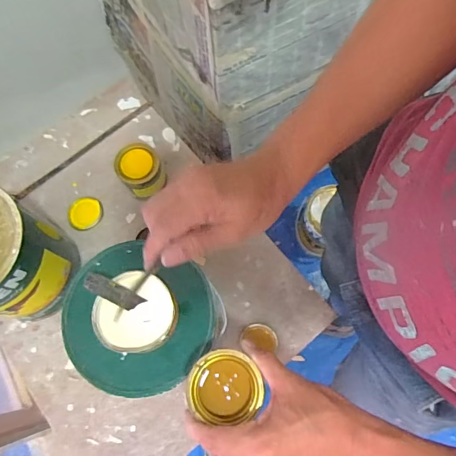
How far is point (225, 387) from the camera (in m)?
0.38
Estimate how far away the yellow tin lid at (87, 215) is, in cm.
71.4
